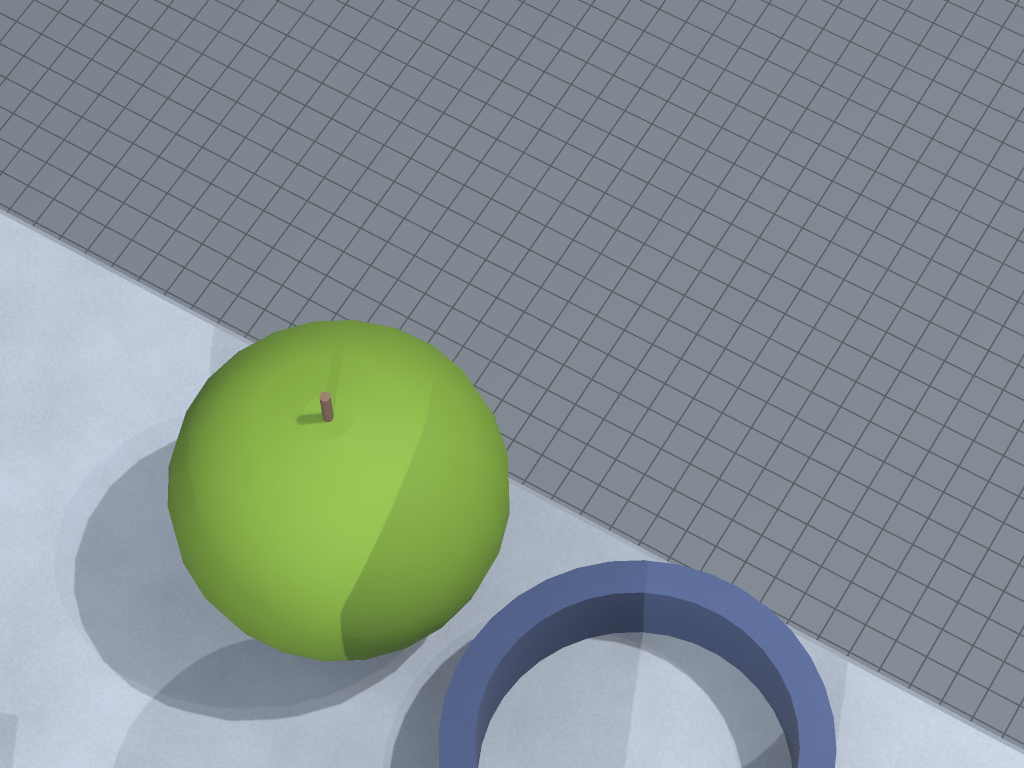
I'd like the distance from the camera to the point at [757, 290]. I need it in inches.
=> 58.8
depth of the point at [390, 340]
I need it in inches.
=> 27.5
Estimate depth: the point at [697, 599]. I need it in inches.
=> 28.1
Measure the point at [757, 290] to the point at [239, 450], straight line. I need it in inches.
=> 32.9
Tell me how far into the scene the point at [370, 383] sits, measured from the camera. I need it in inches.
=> 27.0
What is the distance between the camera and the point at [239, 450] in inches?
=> 26.8
